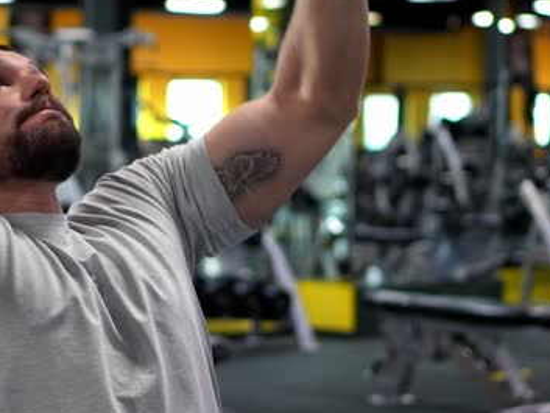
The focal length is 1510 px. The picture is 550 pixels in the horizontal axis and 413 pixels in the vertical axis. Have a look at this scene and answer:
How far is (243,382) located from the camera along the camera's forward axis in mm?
6512

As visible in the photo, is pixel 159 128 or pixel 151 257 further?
pixel 159 128

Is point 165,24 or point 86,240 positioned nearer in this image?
point 86,240

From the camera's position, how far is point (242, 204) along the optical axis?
1472 millimetres

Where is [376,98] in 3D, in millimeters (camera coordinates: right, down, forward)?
(709, -753, 10584)

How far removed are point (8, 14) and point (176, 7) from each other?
89cm

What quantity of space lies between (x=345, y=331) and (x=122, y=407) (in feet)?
23.2

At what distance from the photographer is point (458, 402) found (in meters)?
6.00

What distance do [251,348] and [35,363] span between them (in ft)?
21.3

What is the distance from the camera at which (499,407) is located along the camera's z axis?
5506mm

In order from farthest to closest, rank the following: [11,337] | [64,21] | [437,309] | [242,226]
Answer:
[64,21], [437,309], [242,226], [11,337]

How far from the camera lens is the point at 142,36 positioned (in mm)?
7345

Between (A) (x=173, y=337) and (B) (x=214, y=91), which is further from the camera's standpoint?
(B) (x=214, y=91)

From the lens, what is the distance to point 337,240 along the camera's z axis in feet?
27.7

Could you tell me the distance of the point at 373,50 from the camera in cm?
1182

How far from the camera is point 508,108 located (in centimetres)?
978

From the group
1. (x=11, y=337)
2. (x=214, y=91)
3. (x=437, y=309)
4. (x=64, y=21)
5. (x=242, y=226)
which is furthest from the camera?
(x=214, y=91)

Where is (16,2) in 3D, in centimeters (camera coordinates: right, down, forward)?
(-134, -105, 777)

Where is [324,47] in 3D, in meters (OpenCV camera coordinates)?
(0.05, -0.14, 1.38)

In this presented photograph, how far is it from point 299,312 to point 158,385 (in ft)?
21.0

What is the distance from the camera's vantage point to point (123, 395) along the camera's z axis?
4.11 ft

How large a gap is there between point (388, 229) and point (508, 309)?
11.3 feet

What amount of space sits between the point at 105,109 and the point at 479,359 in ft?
9.21
